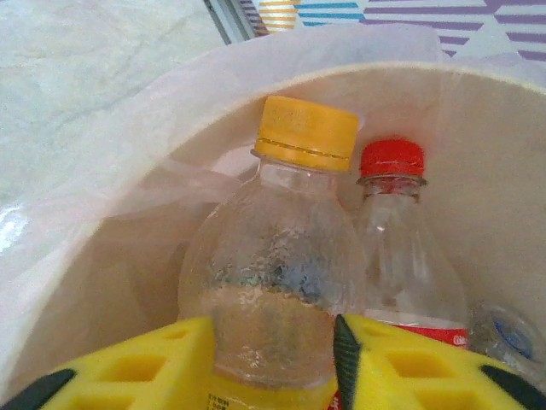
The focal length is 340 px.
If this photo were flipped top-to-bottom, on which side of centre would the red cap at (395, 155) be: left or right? right
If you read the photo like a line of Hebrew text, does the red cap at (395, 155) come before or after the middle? before
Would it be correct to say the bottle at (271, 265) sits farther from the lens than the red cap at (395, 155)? no
